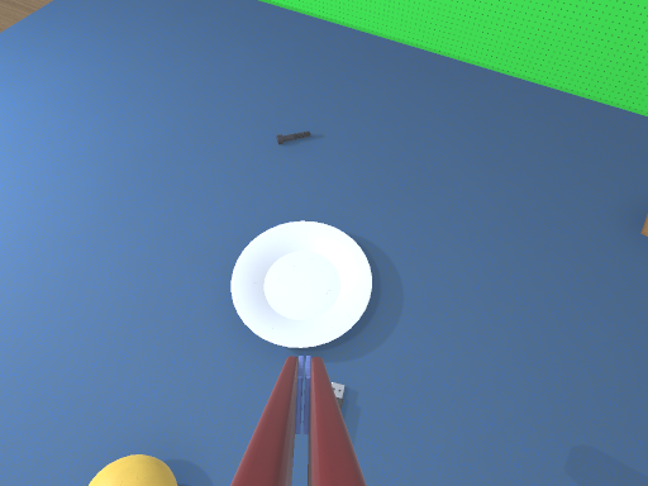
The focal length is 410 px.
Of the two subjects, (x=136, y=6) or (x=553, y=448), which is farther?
(x=136, y=6)

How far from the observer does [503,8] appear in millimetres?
608

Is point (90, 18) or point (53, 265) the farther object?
point (90, 18)

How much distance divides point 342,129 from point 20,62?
1.688 feet

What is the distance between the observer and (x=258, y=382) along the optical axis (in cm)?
37.9

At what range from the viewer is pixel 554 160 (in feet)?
1.698

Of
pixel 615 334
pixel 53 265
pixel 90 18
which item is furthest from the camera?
pixel 90 18

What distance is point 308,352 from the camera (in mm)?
393

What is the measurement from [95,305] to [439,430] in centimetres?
35.2

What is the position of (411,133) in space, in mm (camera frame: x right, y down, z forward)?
(116, -144, 546)

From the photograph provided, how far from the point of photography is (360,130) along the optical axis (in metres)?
0.549

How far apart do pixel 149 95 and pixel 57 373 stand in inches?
15.45

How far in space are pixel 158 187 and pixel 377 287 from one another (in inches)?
11.40

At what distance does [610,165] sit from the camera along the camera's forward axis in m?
0.512

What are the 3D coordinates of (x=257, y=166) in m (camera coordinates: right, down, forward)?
(-0.083, -0.096, 0.518)

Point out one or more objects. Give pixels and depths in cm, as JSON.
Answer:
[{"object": "bolt", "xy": [291, 137], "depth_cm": 53.2}, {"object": "plate", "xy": [301, 284], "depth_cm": 42.7}]

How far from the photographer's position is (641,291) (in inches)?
16.60

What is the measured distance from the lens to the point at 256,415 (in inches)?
14.32
